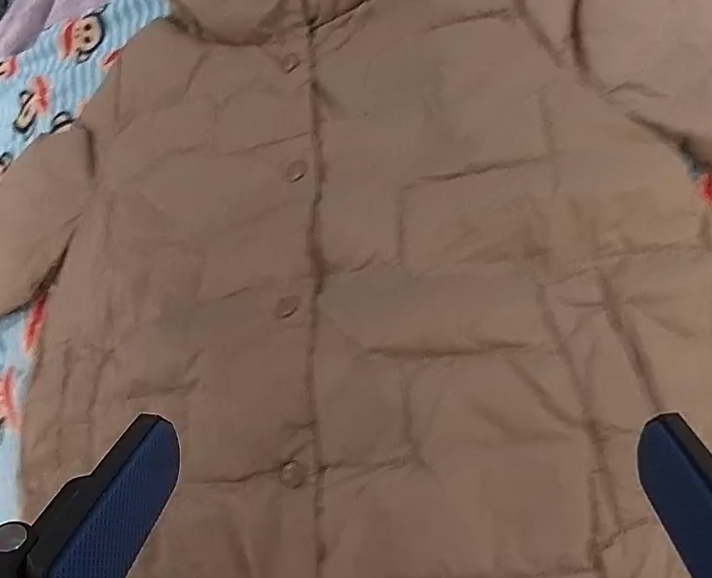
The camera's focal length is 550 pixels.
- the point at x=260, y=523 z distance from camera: 12.0 inches
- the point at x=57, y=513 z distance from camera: 3.1 inches
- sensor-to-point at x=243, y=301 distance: 14.3 inches
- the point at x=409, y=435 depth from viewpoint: 11.6 inches
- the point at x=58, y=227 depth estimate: 17.8 inches
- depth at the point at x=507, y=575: 9.9 inches
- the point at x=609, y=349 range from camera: 11.0 inches
